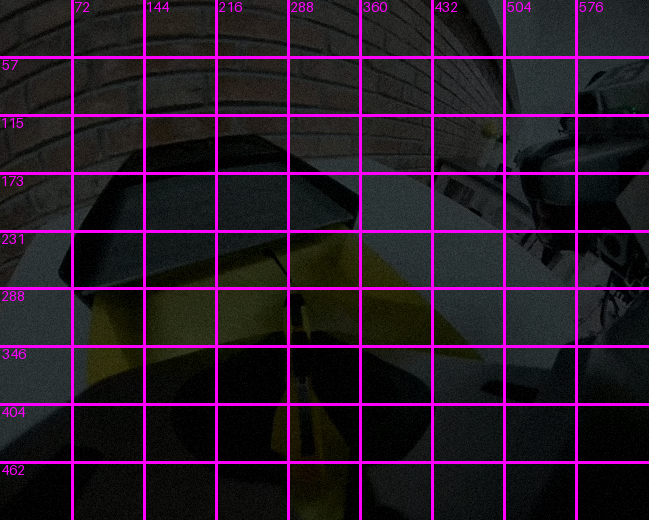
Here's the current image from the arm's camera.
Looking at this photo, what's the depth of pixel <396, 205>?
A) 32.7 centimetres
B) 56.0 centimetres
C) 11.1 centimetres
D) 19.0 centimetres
A
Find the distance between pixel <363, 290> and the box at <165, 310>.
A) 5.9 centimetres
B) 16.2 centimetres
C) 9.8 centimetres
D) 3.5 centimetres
B
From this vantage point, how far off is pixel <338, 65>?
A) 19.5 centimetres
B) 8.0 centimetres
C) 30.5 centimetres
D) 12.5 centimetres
C
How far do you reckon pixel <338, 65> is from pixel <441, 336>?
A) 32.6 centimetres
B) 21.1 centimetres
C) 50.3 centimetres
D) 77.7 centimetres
C
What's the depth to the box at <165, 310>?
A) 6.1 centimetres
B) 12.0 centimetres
B
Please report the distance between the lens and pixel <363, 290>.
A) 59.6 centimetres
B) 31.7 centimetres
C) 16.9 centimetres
C
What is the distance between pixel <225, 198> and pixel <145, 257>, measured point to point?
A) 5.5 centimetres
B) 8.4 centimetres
B
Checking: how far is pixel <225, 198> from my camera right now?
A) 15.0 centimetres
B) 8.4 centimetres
A
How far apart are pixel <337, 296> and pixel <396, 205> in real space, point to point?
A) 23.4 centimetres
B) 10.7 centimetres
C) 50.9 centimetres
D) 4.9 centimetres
A
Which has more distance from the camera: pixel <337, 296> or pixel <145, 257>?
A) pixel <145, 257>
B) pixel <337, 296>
B
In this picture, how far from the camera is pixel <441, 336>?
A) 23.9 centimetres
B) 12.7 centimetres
B
